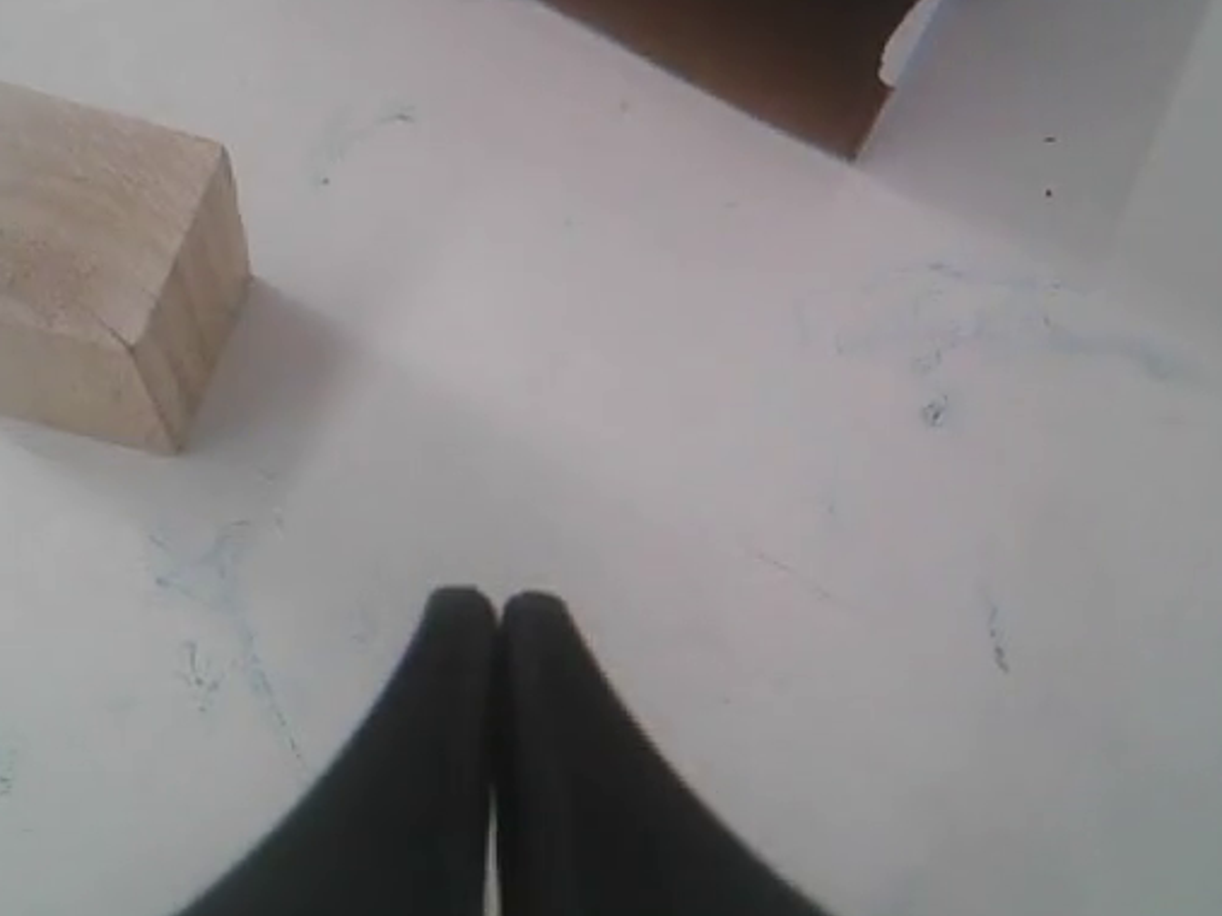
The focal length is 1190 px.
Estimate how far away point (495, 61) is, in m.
0.403
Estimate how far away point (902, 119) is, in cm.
40.7
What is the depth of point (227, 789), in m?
0.285
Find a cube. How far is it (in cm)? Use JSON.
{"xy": [66, 263], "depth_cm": 27.4}
